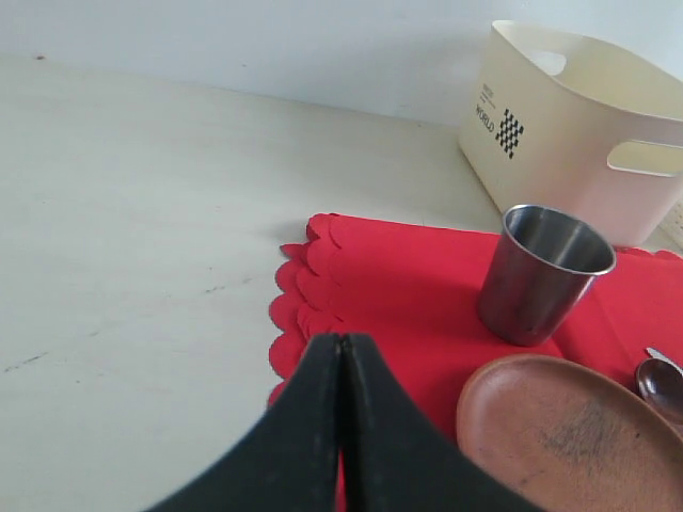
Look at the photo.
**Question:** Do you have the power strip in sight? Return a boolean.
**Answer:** false

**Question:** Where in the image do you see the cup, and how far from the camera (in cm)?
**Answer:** (x=543, y=272), 32.9 cm

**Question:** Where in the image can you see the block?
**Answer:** I don't see any block in this image.

